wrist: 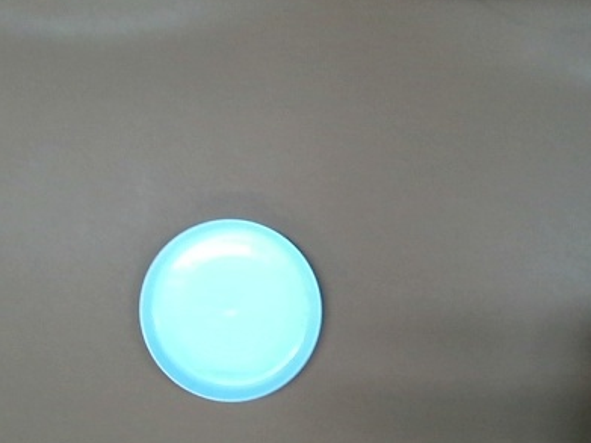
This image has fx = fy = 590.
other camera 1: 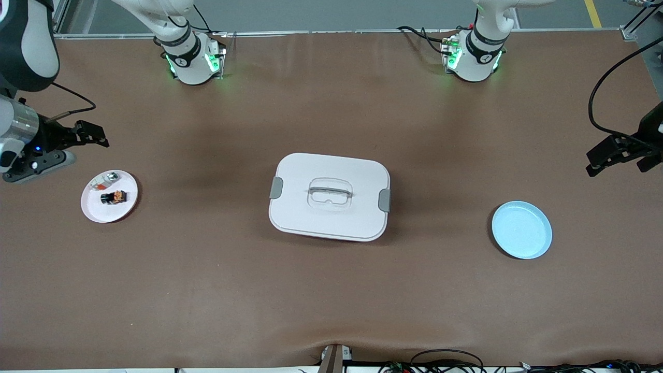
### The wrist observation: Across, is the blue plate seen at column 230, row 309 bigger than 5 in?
Yes.

